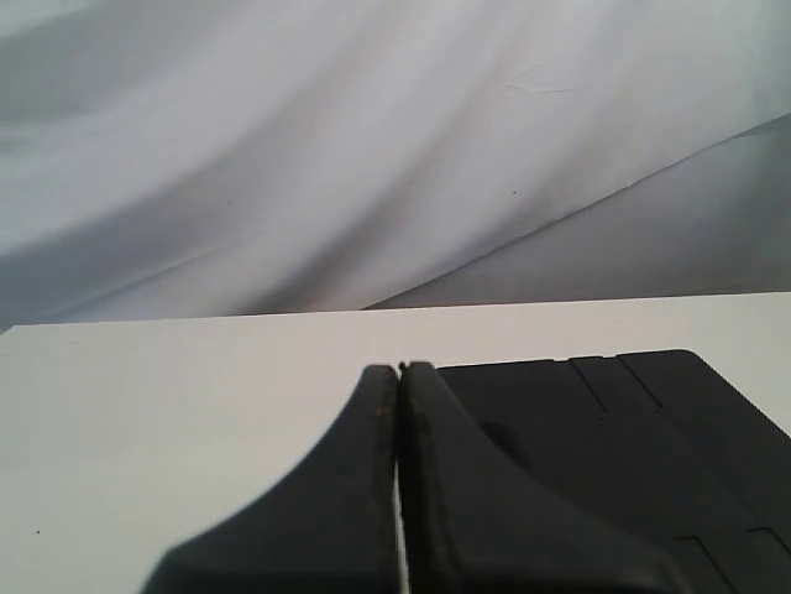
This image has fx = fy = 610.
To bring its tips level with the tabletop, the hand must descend 22.9 cm.
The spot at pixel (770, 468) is 5.3 cm above the tabletop.
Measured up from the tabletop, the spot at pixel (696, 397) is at 5.5 cm.
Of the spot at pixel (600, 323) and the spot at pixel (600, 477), the spot at pixel (600, 477) is higher.
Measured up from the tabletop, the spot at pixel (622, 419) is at 5.7 cm.
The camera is 30.2 cm above the tabletop.
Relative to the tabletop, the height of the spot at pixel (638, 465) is 5.8 cm.
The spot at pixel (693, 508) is 5.8 cm above the tabletop.
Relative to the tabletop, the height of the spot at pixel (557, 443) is 5.8 cm.
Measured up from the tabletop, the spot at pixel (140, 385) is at 0.0 cm.
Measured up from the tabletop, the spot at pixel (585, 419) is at 5.8 cm.
